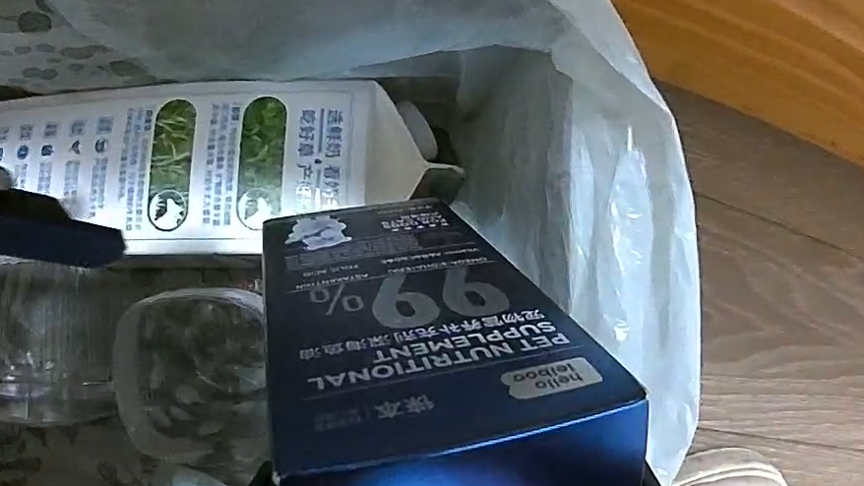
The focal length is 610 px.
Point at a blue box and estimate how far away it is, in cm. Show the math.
Position in the image: (457, 440)
Edge pixels: (273, 457), (646, 404)
Apparent size = √((646 − 273)² + (457 − 404)²) = 377 px
Actual size ≈ 5.5 cm
Distance = focal length × actual size ÷ apparent size = 610 × 5.5 ÷ 377 = 8.9 cm
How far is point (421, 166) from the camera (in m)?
0.22
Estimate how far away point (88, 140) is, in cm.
20.2
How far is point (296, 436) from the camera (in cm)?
8.5
